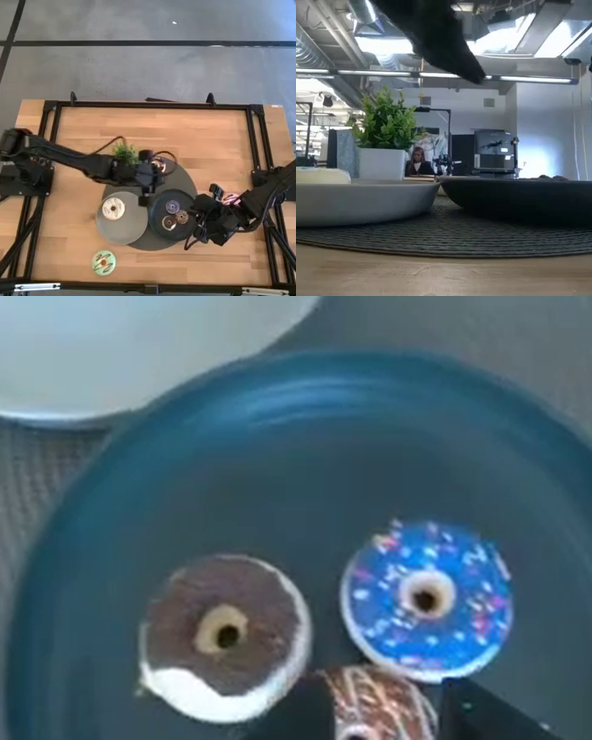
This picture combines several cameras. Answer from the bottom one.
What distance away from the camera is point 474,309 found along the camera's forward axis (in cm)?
29.5

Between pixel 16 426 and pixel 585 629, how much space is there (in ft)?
0.682

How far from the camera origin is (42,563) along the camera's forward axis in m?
0.236

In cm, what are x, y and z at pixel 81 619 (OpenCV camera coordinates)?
(-6.6, 3.1, 24.2)

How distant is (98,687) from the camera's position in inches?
9.28

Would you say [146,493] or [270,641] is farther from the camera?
[146,493]

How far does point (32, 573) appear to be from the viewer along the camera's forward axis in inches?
9.22

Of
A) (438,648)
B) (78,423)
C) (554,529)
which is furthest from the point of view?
(78,423)

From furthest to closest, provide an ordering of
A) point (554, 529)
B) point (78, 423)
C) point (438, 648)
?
point (78, 423) > point (554, 529) > point (438, 648)

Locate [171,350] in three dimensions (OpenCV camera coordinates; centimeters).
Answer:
(-4.5, -5.9, 29.1)

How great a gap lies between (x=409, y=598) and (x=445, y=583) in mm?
12

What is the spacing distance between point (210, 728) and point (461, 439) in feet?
0.398

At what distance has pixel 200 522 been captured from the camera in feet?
0.837

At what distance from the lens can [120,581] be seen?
248 millimetres

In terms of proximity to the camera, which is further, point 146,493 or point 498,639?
point 146,493

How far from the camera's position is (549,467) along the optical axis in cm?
24.8

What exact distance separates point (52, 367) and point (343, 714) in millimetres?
168

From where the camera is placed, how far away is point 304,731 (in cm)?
8.4

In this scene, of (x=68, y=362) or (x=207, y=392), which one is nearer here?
(x=207, y=392)

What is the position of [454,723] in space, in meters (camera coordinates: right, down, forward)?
(0.020, 0.025, 0.095)

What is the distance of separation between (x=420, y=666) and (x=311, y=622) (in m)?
0.037

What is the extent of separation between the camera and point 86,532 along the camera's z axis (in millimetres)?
247

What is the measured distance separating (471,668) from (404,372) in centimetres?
9.9
